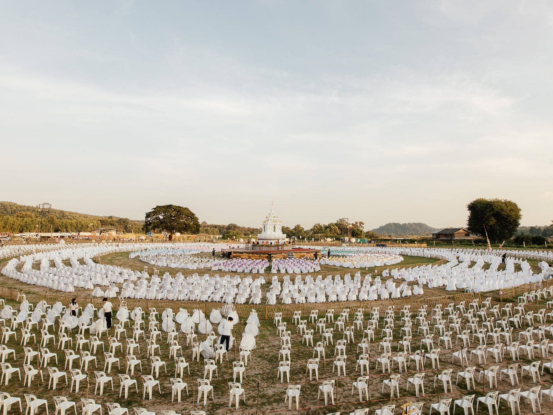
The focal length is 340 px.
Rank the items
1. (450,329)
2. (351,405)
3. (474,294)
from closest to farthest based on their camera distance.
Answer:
(351,405)
(450,329)
(474,294)

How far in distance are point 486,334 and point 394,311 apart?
4.54 m

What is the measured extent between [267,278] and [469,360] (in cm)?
1837

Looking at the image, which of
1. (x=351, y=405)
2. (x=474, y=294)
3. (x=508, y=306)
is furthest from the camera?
(x=474, y=294)

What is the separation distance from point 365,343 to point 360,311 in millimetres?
4490

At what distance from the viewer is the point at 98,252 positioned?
4549cm

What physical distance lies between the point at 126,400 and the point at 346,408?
5.33m

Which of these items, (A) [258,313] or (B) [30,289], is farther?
(B) [30,289]

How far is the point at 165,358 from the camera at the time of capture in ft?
36.9

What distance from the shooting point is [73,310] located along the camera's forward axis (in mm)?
13895

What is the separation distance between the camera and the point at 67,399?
8.30m

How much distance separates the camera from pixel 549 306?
1800cm

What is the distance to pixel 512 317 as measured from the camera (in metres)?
14.5

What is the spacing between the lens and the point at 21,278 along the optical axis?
84.5 feet

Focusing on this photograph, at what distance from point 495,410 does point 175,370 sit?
7953 mm

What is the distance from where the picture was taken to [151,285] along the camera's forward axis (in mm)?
20547

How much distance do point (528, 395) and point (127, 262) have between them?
38.5 meters

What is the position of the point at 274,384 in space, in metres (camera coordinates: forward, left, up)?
(9.48, 0.04, -4.87)

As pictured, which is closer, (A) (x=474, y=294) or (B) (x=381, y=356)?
(B) (x=381, y=356)

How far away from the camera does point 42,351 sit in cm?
1057

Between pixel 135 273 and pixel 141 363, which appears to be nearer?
pixel 141 363

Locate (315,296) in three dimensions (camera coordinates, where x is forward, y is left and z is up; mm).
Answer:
(19764, -2211, -5154)

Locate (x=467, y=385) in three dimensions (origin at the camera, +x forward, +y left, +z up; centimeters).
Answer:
(896, -499, -466)
